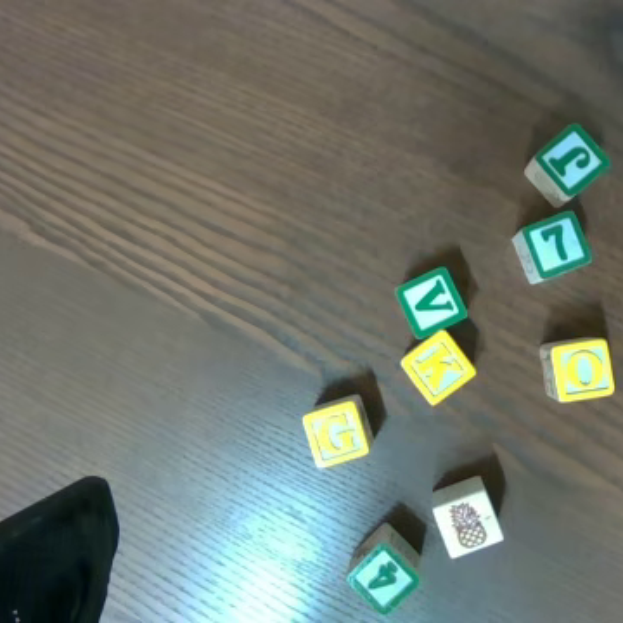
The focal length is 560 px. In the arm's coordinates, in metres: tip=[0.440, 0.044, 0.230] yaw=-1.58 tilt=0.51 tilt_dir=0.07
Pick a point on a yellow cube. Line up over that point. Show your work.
Yellow cube: pixel (440, 371)
Going straight down, the gripper lands at: (395, 390)
Gap right in the image ≈ 0.024 m
Gap up in the image ≈ 0.013 m
Image right, in the arm's axes = (cos(yaw), sin(yaw)) = (cos(-1.58), sin(-1.58)) = (-0.009, -1.000)
Image up, in the arm's axes = (-sin(yaw), cos(yaw)) = (1.000, -0.009)
Move = gap right × image right + gap up × image up = 0.024 × (-0.009, -1.000) + 0.013 × (1.000, -0.009) = (0.013, -0.024) m
Goal = tip + move = (0.440, 0.044) + (0.013, -0.024) = (0.453, 0.020) m
Length of the move = √(0.013² + (-0.024)²) = 0.027 m
Lined up to begin with (within 0.02 m)? 0.027 ≥ 0.02, so no
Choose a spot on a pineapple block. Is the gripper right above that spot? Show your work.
Pineapple block: pixel (464, 511)
Going straight down, the gripper lands at: (395, 390)
Gap right in the image ≈ 0.038 m
Gap up in the image ≈ -0.061 m
Image right, in the arm's axes = (cos(yaw), sin(yaw)) = (cos(-1.58), sin(-1.58)) = (-0.009, -1.000)
Image up, in the arm's axes = (-sin(yaw), cos(yaw)) = (1.000, -0.009)
Move = gap right × image right + gap up × image up = 0.038 × (-0.009, -1.000) + (-0.061) × (1.000, -0.009) = (-0.061, -0.037) m
Goal = tip + move = (0.440, 0.044) + (-0.061, -0.037) = (0.379, 0.007) m
Length of the move = √((-0.061)² + (-0.037)²) = 0.071 m
Lined up (within 0.02 m)? 0.071 ≥ 0.02, so no
